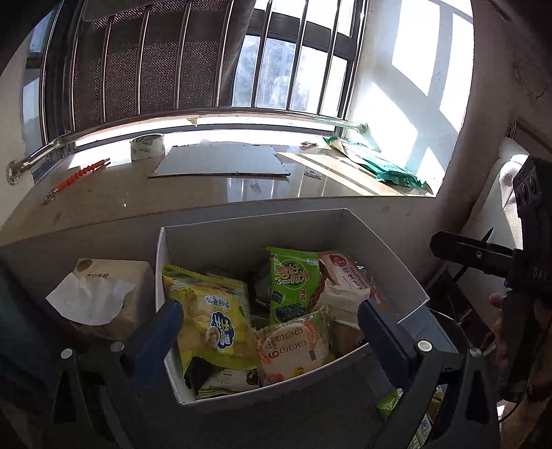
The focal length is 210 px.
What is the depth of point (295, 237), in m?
0.335
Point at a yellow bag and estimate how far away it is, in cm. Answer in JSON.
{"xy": [210, 321], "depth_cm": 18.4}
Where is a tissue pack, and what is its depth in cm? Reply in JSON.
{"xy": [104, 297], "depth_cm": 18.6}
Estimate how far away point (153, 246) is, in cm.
29.0
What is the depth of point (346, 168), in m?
0.532
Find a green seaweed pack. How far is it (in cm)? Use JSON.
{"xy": [293, 283], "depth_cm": 27.0}
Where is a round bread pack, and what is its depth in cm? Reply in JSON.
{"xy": [293, 349], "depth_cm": 19.7}
